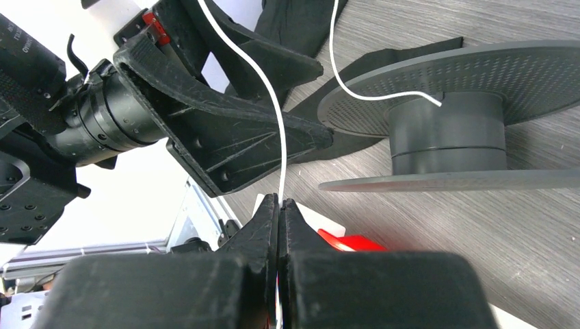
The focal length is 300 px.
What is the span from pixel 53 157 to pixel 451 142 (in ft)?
0.932

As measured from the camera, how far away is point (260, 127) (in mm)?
172

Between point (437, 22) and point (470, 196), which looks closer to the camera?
point (470, 196)

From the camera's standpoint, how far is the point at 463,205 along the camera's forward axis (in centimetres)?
30.8

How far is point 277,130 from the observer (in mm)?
173

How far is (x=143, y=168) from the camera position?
2.220ft

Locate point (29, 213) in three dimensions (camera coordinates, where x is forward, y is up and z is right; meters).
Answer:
(0.219, -0.034, -0.192)

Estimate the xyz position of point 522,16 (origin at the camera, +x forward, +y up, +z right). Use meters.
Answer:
(0.285, 0.148, 0.229)

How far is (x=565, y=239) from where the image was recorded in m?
0.250

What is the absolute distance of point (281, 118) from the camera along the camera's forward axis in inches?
6.54

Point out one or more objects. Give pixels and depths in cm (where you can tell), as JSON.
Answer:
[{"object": "cable", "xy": [275, 103]}, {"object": "spool", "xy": [448, 130], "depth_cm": 19.6}]

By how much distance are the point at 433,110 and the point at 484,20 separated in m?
0.190

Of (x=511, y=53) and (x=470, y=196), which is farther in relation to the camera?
(x=470, y=196)

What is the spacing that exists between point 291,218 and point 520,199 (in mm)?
272

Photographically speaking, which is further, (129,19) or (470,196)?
(470,196)

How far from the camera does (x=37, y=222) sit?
228 mm

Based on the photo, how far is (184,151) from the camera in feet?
0.538

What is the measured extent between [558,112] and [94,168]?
0.730m
